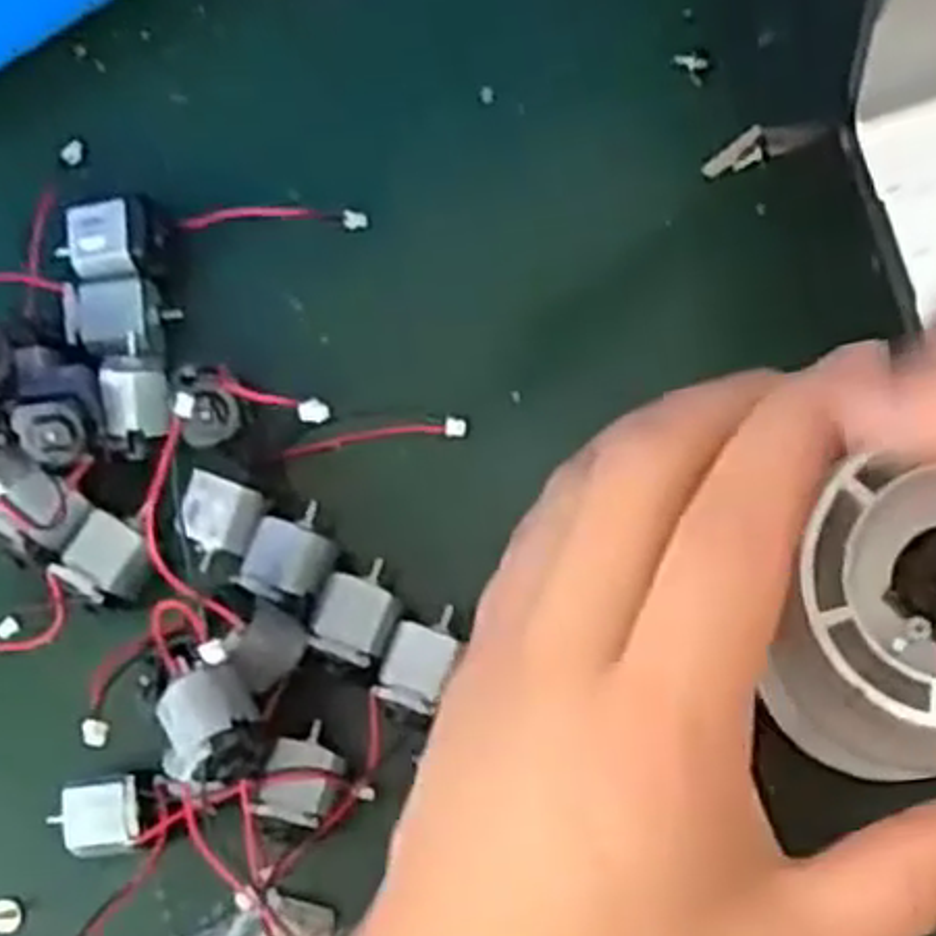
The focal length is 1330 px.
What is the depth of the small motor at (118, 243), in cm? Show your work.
Edge pixels: (62, 244), (163, 244)
Physical size ≈ 2.5 cm
Size in the image = 163 - 62 = 101 px
Depth = focal length · physical size / size in the image = 1330 · 2.5 / 101 = 32.9 cm
